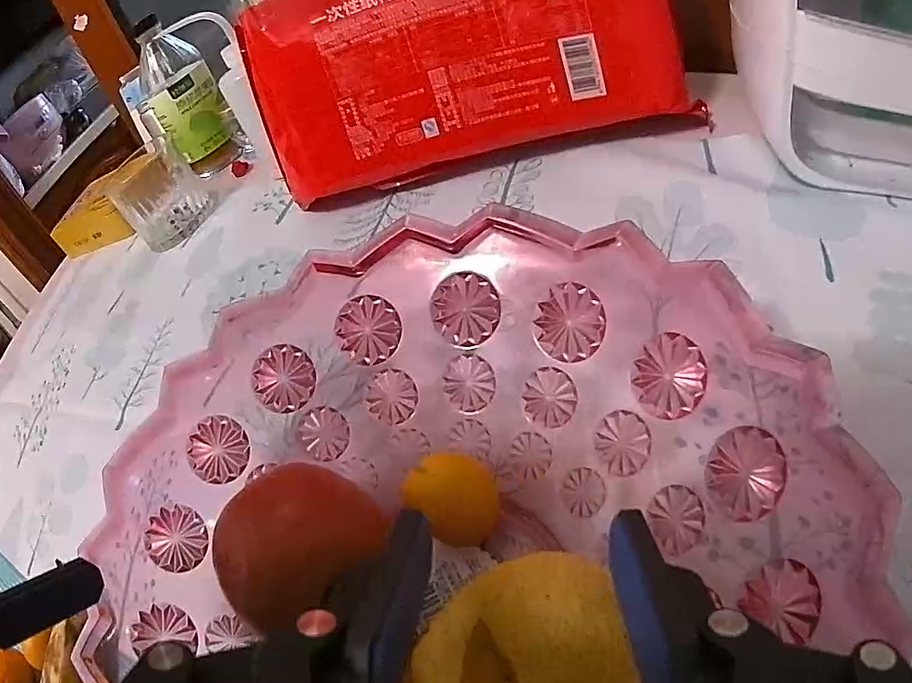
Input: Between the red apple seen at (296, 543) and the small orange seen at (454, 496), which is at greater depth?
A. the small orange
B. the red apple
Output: A. the small orange
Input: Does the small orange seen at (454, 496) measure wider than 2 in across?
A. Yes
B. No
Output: B. No
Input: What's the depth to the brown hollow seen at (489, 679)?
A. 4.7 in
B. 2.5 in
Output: A. 4.7 in
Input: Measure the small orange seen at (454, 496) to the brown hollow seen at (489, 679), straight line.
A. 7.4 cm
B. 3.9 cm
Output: A. 7.4 cm
